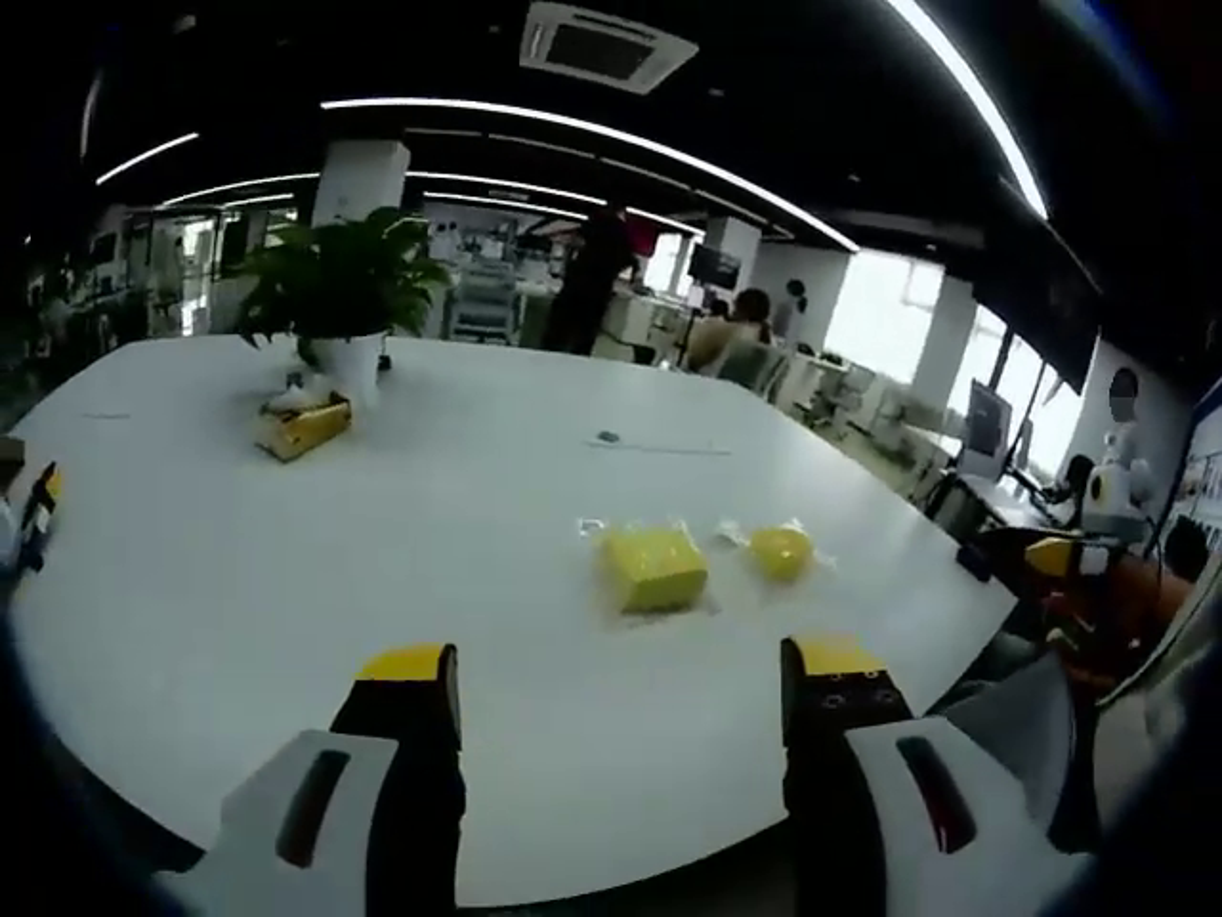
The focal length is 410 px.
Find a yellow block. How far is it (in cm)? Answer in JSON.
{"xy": [655, 564], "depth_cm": 35.9}
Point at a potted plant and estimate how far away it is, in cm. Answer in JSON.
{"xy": [346, 281], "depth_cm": 42.7}
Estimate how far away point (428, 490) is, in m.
0.438
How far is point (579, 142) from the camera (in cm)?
401.7
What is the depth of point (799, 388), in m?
4.511
